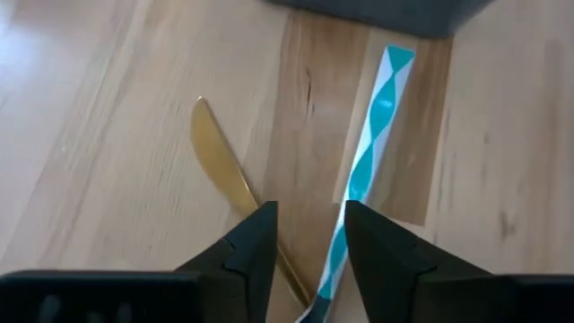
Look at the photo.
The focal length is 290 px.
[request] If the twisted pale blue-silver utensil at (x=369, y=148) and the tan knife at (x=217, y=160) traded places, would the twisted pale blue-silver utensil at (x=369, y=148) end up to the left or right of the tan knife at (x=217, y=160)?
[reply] Left
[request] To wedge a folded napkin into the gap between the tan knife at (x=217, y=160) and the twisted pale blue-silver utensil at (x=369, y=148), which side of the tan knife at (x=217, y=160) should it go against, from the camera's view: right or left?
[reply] Right
